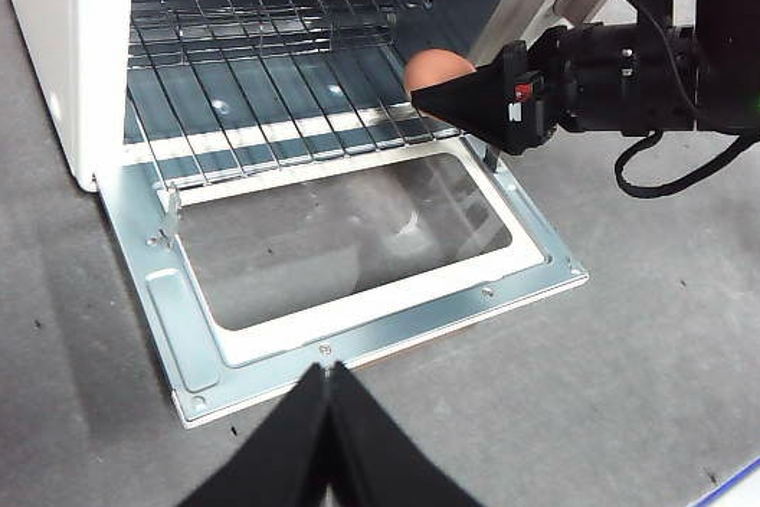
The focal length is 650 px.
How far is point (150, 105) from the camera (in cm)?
44.0
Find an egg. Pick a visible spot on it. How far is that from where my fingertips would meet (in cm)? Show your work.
Where the fingertips would meet: at (334, 379), depth: about 12.3 cm
Egg: at (431, 66), depth: about 43.8 cm
Forward = object depth - fingertip depth = 43.8 - 12.3 = 31.5 cm
Right of the fingertips: about 6.7 cm
Down from the fingertips: about -13.4 cm
Total distance = sqrt(forward^2 + right^2 + down^2) = sqrt(31.5^2 + 6.7^2 + (-13.4)^2) = 34.9 cm
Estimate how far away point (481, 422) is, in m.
0.410
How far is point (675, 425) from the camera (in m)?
0.452
